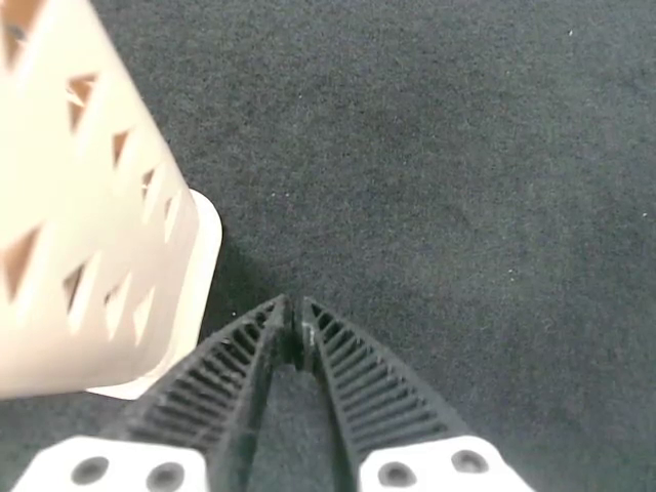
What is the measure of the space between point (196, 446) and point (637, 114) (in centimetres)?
20.9

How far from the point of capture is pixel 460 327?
0.163 m

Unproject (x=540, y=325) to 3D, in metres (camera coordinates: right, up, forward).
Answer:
(0.073, -0.028, 0.165)

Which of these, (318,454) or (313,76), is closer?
(318,454)

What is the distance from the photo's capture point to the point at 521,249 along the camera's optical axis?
173 millimetres

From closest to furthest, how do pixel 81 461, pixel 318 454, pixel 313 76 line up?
pixel 81 461
pixel 318 454
pixel 313 76

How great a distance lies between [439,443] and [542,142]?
0.146m

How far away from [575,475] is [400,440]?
10.3 centimetres

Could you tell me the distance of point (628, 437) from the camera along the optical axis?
157mm

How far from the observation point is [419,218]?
0.173 meters

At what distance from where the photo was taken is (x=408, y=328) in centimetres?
16.1

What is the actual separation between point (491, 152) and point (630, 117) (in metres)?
0.065

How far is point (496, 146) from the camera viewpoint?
0.605 feet

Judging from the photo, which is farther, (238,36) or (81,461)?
(238,36)

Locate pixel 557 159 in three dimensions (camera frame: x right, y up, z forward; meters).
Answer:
(0.088, 0.035, 0.185)

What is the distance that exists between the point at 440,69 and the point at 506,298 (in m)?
0.098

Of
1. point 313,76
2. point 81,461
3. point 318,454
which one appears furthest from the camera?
point 313,76

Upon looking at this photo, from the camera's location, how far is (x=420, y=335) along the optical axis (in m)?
0.161

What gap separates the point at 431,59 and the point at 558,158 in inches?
2.58

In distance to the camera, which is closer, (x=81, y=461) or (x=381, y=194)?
(x=81, y=461)

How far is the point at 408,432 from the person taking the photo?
0.085 meters

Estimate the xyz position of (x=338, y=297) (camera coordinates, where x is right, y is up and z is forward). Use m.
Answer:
(0.001, -0.018, 0.162)

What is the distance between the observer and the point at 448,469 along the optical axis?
0.075 metres
